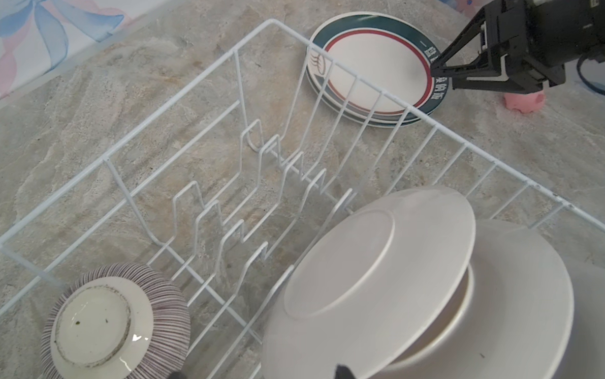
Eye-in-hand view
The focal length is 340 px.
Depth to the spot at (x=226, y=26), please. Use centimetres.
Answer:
47.8
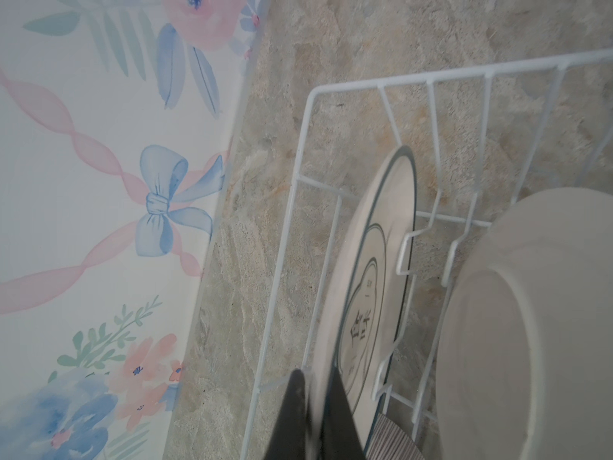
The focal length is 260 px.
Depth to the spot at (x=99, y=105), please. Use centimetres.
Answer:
28.7
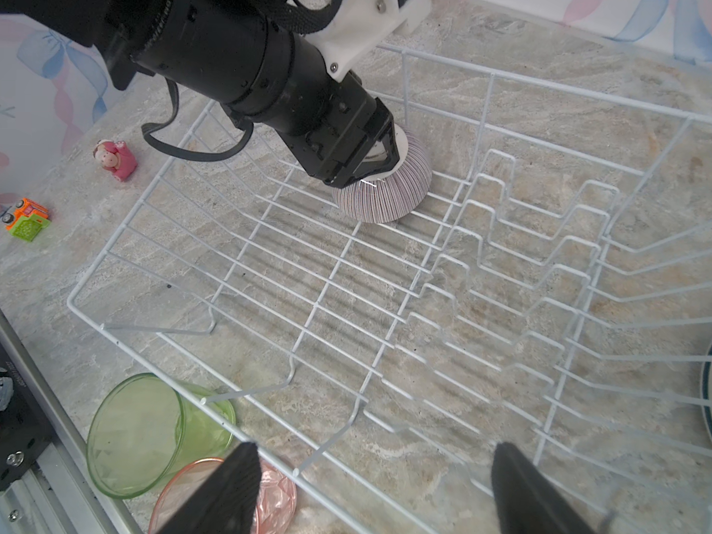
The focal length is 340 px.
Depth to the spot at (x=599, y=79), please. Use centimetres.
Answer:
38.2
